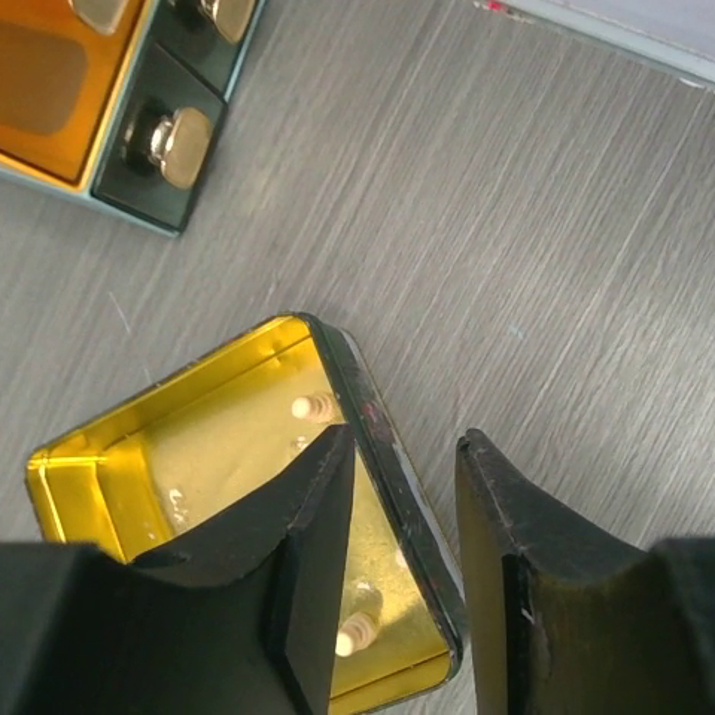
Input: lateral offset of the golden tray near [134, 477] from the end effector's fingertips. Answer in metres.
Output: Close to 0.151 metres to the left.
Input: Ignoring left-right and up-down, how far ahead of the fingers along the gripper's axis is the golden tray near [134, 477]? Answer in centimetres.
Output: Something like 9.9 centimetres.
